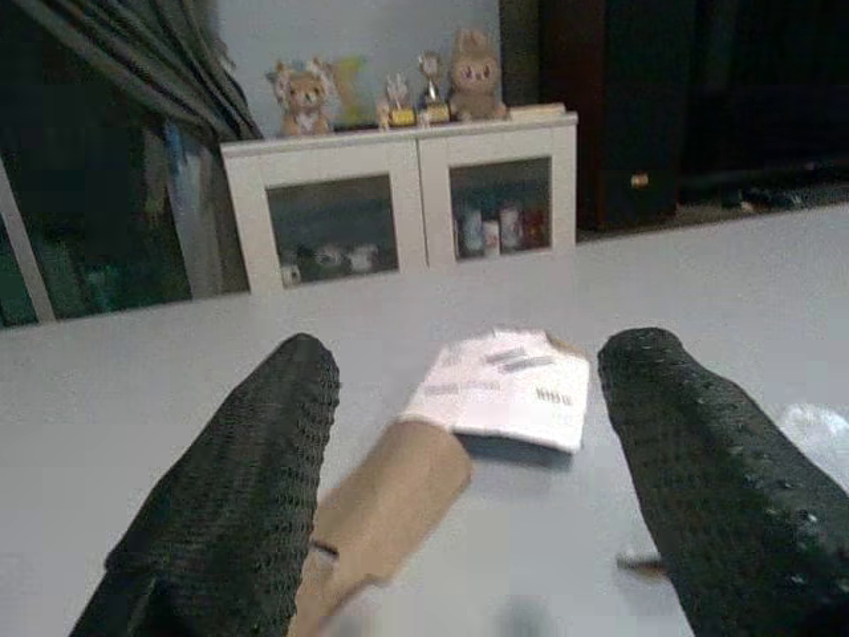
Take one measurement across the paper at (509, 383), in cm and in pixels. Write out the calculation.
Real span ≈ 10.6 cm
Edge pixels: (428, 369), (586, 398)
Span in the image = sqrt((586 - 428)^2 + (398 - 369)^2) = 161 px
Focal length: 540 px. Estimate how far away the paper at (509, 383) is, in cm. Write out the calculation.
Depth = focal length * real span / span in the image = 540 * 10.6 / 161 = 35.6 cm
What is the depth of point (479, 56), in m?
1.321
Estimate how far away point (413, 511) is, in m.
0.256
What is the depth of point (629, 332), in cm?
10.0
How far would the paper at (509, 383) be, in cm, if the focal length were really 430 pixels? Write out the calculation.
Depth = focal length * real span / span in the image = 430 * 10.6 / 161 = 28.3 cm
